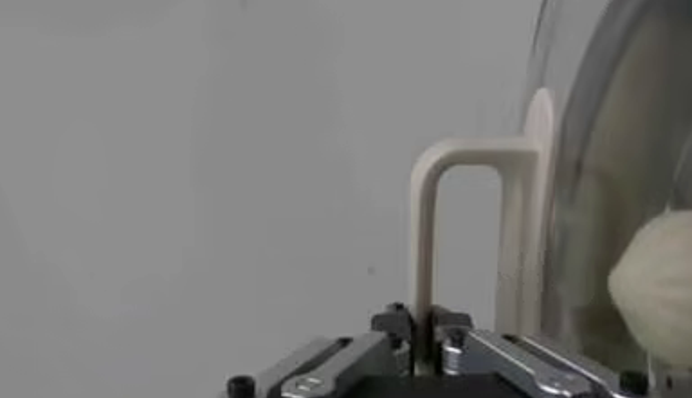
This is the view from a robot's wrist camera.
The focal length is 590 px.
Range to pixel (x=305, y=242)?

54.3 cm

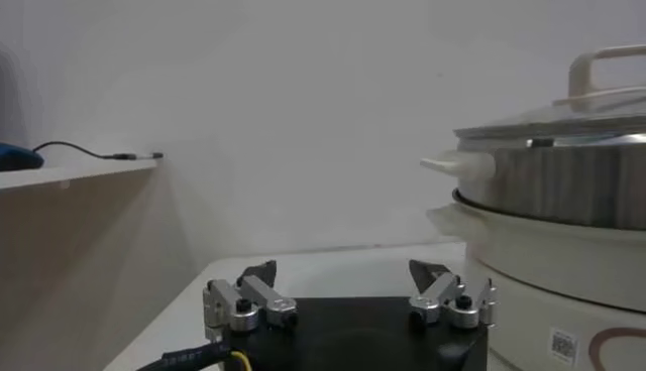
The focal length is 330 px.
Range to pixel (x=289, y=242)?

66.5 cm

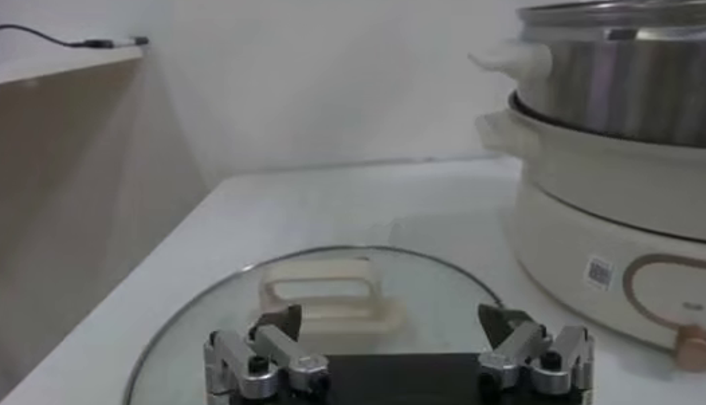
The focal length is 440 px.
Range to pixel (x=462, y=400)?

14.1 cm

